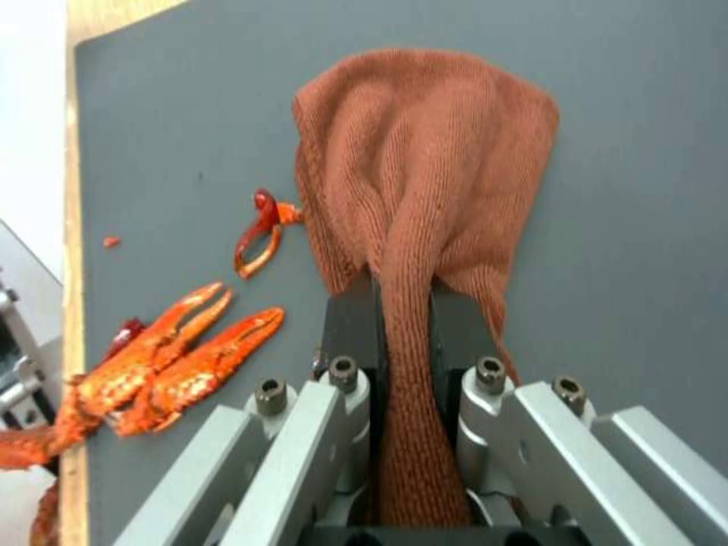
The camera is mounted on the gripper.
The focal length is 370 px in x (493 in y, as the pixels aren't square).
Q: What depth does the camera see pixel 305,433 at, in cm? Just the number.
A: 7.1
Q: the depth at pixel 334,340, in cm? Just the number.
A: 10.2
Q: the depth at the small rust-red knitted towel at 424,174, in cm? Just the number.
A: 13.9
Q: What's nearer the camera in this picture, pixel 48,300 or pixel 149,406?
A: pixel 149,406
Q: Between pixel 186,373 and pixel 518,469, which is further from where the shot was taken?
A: pixel 186,373
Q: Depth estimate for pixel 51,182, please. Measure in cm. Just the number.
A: 75.5
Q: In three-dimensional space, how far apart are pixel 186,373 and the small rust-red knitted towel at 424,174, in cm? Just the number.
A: 11.3
